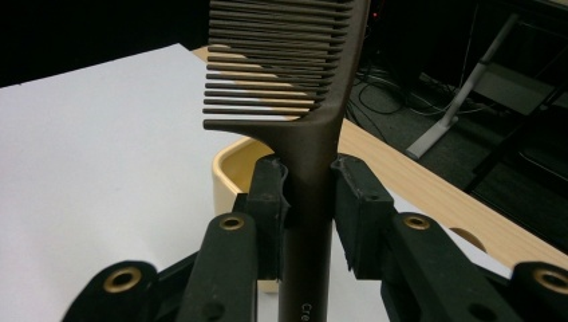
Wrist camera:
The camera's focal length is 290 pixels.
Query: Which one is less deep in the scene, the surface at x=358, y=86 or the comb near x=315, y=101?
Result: I'd say the comb near x=315, y=101.
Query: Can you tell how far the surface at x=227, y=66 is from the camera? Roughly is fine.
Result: Estimated at 9 centimetres.
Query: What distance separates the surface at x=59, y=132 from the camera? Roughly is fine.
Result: 35 centimetres from the camera.
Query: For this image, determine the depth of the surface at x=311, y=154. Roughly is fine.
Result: 9 centimetres or so.
